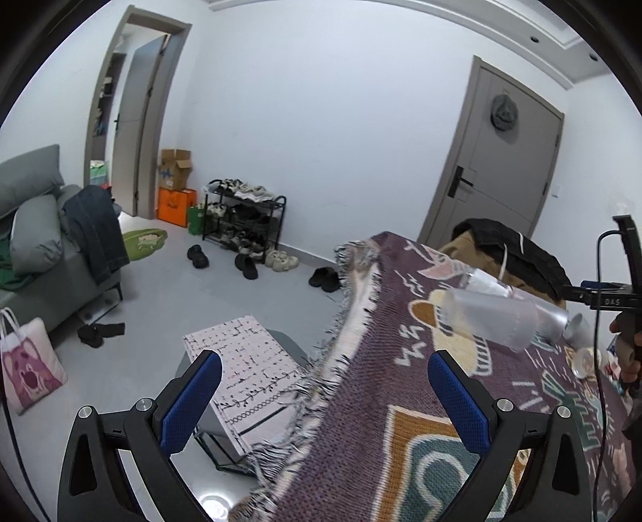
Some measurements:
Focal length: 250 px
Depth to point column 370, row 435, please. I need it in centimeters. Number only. 14.9
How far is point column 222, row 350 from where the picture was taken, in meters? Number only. 0.554
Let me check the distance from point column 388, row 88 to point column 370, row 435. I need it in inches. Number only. 73.6
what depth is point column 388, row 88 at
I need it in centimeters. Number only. 128.6
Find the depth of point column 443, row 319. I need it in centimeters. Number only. 31.8
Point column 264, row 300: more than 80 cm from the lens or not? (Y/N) Y
